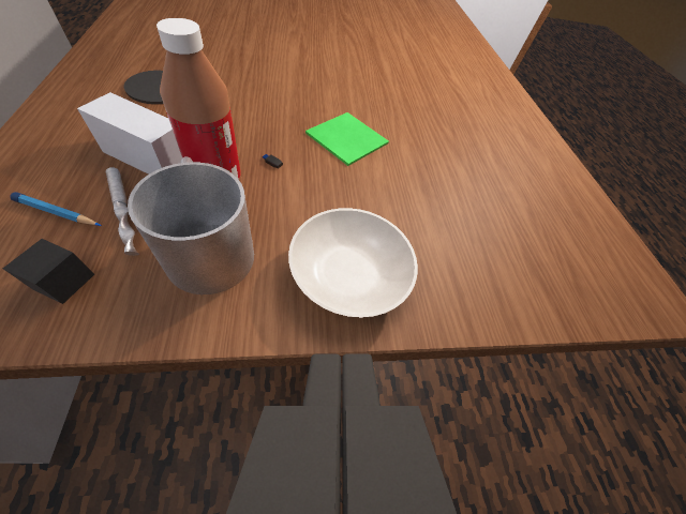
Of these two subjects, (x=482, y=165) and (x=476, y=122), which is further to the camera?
(x=476, y=122)

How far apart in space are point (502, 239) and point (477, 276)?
0.248ft

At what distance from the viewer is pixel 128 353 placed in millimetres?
249

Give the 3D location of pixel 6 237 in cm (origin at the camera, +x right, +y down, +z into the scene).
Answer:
(-31.7, -1.9, 29.0)

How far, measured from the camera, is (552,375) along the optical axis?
49.92 inches

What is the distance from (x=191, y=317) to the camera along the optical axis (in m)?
0.273

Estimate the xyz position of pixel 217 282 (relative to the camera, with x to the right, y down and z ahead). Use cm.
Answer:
(-11.2, 2.2, 27.5)

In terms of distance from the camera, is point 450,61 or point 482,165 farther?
point 450,61

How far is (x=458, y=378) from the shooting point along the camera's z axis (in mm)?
1204

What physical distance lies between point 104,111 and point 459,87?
57.9 centimetres

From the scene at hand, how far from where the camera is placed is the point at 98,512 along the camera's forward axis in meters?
0.849

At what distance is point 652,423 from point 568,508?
1.787ft

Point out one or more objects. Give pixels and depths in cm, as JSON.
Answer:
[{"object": "mug", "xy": [190, 213], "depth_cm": 30.3}, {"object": "bowl", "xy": [353, 262], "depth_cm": 32.6}, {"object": "pencil", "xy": [51, 209], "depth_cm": 30.4}, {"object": "block", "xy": [50, 270], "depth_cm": 24.2}, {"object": "plug", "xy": [272, 161], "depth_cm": 39.3}, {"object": "bottle", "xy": [196, 97], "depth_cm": 25.9}]

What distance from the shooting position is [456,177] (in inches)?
17.31

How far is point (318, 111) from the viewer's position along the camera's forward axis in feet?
1.581

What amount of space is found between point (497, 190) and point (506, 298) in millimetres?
179

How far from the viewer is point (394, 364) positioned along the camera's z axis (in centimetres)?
119.8

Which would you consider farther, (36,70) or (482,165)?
(36,70)
